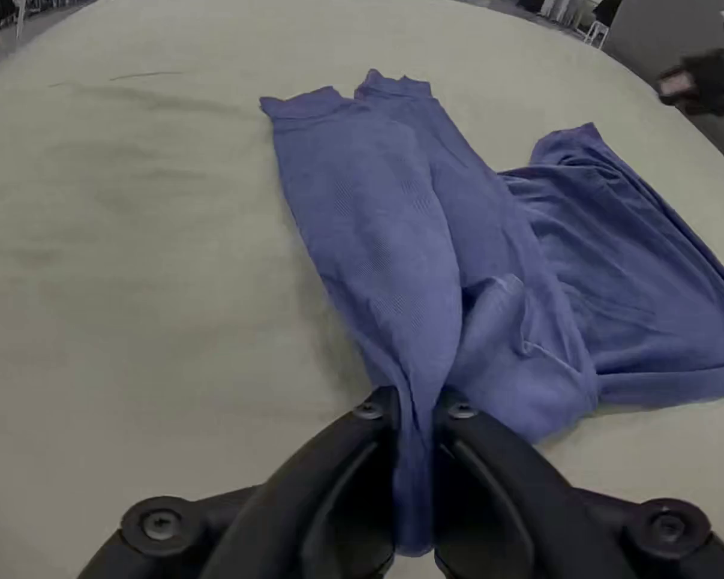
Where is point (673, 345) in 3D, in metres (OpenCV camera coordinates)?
(0.220, 0.051, 0.175)

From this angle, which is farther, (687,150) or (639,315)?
(687,150)

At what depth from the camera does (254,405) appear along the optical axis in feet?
0.527

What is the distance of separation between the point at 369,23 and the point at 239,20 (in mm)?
252

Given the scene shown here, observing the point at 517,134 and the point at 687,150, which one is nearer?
the point at 517,134

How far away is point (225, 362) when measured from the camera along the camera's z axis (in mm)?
170

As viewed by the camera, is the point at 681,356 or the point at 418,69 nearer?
the point at 681,356

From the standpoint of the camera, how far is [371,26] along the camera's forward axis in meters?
0.509

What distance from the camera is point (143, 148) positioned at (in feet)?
0.826

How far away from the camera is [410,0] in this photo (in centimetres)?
74.0

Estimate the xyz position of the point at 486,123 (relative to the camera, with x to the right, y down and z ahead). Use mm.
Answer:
(139, -186, 336)

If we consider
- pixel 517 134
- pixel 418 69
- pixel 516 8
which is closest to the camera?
pixel 517 134

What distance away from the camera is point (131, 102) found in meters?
0.293

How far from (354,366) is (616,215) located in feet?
0.887

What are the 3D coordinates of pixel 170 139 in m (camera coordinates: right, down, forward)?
(-0.179, -0.127, 0.261)

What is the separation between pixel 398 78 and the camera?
374mm

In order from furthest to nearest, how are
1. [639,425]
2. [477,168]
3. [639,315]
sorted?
[477,168], [639,315], [639,425]

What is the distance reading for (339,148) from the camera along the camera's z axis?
0.796ft

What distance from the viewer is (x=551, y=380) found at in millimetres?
119

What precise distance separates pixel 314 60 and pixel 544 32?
3.265 feet

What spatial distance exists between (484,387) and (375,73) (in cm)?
37.4

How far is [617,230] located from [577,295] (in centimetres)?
11.2

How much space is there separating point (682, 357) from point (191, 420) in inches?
12.30
